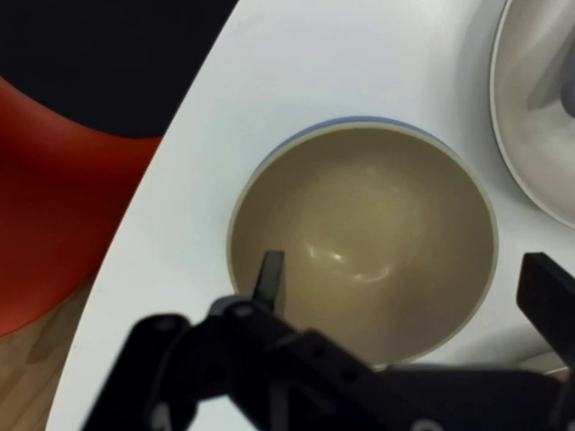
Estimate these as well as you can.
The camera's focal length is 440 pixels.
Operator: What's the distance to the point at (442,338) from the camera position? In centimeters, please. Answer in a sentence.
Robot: The distance between the lens and the point at (442,338) is 24.7 centimeters.
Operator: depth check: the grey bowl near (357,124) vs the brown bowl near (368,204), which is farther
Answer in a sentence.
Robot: From the camera's viewpoint, the farther of the grey bowl near (357,124) and the brown bowl near (368,204) is the brown bowl.
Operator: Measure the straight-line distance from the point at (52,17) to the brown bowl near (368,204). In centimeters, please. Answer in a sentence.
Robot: A straight line from the point at (52,17) to the brown bowl near (368,204) would be 57.5 centimeters long.
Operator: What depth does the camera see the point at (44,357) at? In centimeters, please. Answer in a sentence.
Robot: The estimated depth of the point at (44,357) from the camera is 66.9 centimeters.
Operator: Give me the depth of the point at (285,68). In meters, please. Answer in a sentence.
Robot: The z-distance from the camera to the point at (285,68) is 0.298 meters.
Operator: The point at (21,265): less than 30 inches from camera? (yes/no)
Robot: Yes.
